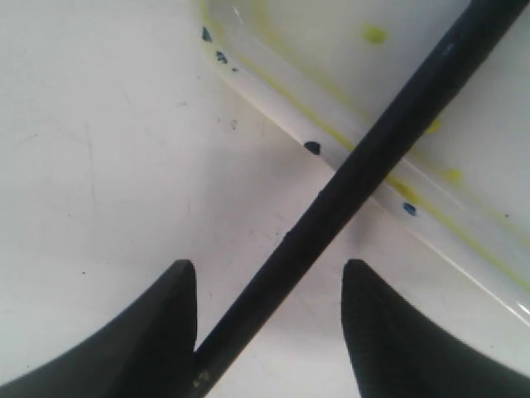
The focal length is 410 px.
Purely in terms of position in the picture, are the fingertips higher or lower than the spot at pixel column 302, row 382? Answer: Higher.
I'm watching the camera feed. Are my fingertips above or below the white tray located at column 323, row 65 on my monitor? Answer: Below.
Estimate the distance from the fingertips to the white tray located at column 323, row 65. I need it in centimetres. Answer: 7.4 cm.
